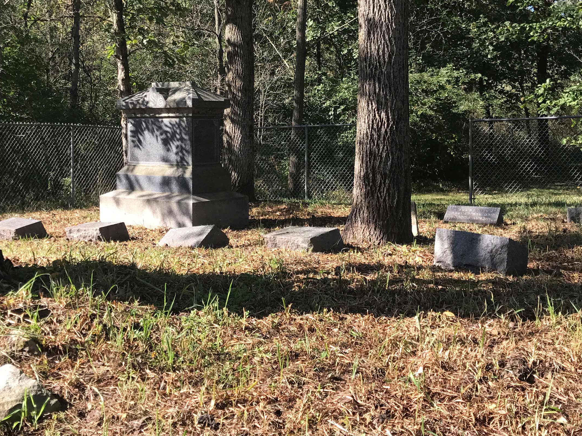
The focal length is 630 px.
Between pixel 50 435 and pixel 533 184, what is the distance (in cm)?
1929

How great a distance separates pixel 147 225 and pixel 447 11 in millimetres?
14216

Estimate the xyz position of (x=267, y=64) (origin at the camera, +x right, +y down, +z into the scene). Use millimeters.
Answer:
(-676, -4522, 18489)

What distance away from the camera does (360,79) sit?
7387mm

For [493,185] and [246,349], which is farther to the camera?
[493,185]

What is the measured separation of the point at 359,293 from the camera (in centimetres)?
496

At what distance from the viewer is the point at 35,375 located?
3.33 metres

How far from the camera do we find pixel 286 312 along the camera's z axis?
4334 millimetres

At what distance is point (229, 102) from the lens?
967cm

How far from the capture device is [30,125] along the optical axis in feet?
44.1

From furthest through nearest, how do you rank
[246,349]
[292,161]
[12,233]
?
[292,161]
[12,233]
[246,349]

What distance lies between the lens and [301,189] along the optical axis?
624 inches

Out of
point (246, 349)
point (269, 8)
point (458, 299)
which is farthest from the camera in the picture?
point (269, 8)

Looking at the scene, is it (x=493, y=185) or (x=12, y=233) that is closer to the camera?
(x=12, y=233)

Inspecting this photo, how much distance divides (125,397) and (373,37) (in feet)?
17.5

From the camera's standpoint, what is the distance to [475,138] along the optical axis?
62.3 feet

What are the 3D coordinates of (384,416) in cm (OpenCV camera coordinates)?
(44, 94, 296)

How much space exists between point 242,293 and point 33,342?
156 centimetres

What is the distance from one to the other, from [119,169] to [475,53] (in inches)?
463

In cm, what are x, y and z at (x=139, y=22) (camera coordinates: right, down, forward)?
(-429, -555, 1797)

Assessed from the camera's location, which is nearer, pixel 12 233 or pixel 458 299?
pixel 458 299

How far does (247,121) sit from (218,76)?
6141 millimetres

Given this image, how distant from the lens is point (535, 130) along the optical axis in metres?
22.7
